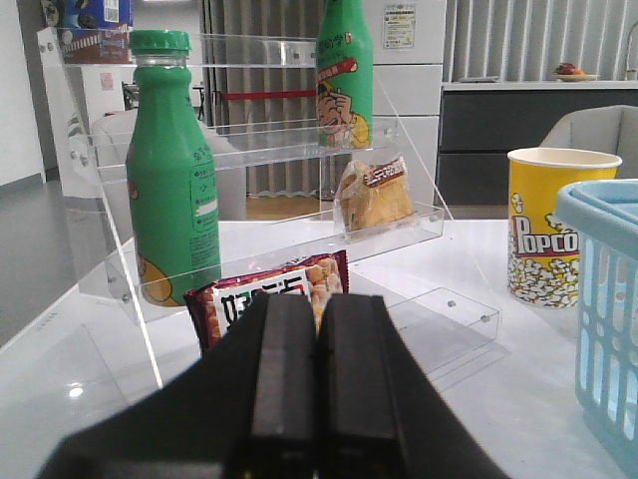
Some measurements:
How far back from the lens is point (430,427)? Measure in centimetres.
Approximately 7.3 centimeters.
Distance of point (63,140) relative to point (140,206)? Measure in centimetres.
Approximately 16.3 centimeters.
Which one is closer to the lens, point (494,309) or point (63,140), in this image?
Point (63,140).
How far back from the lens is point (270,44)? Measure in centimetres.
Approximately 55.3 centimeters.
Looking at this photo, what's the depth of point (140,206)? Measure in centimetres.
Approximately 36.4 centimeters.
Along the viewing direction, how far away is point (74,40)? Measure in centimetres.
Approximately 43.6 centimeters.
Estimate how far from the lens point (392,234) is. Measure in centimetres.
Approximately 51.1 centimeters.
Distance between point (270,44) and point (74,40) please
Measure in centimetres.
Approximately 20.3 centimeters.
